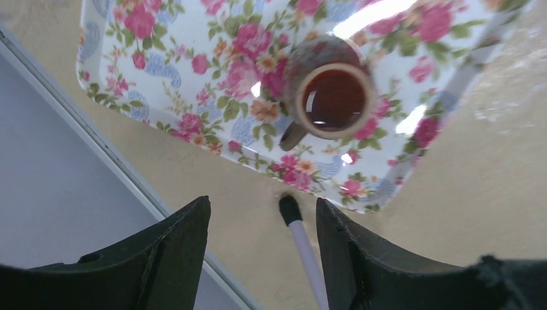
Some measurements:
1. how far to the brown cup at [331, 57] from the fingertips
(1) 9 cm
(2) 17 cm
(1) 9 cm
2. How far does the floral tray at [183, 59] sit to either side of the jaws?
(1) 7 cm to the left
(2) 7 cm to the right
(1) 7 cm to the left
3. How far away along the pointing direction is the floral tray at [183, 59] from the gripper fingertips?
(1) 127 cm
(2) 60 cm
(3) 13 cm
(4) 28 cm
(3) 13 cm
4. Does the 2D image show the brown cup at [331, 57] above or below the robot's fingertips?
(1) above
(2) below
(1) above
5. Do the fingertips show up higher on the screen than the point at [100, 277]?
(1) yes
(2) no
(1) yes
